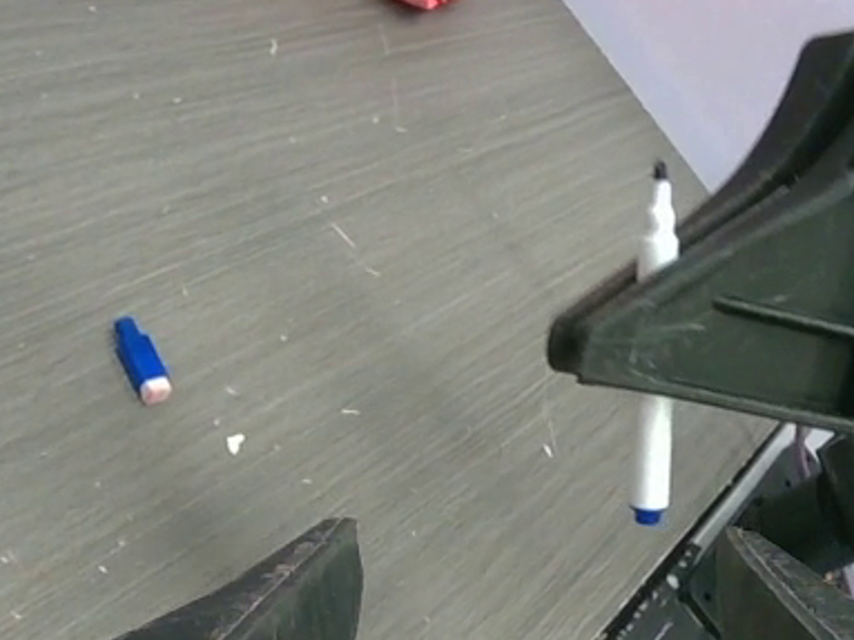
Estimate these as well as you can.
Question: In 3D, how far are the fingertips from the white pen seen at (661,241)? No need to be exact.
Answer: Around 8 centimeters

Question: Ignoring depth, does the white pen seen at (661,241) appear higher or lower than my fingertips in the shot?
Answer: Higher

